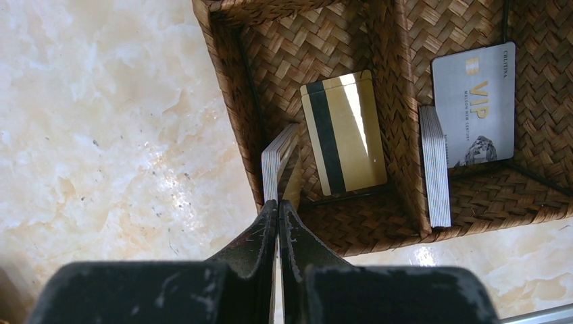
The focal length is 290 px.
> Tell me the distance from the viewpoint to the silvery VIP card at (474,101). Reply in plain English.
The estimated depth of the silvery VIP card at (474,101) from the camera is 21.9 centimetres.
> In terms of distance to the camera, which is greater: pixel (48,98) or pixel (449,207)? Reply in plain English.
For pixel (48,98) versus pixel (449,207), the deeper object is pixel (48,98).
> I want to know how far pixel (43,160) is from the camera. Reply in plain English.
Relative to the camera, pixel (43,160) sits at a depth of 26.2 centimetres.
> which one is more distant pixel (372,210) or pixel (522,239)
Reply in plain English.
Checking pixel (372,210) against pixel (522,239), the farther from the camera turns out to be pixel (522,239).
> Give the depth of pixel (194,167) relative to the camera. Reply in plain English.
The estimated depth of pixel (194,167) from the camera is 25.4 centimetres.
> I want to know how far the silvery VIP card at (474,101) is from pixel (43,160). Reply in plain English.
The estimated distance from pixel (43,160) to the silvery VIP card at (474,101) is 36.7 centimetres.
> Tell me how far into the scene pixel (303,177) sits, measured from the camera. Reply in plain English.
Pixel (303,177) has a depth from the camera of 24.7 centimetres.
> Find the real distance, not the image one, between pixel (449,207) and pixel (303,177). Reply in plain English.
The estimated distance from pixel (303,177) to pixel (449,207) is 11.4 centimetres.
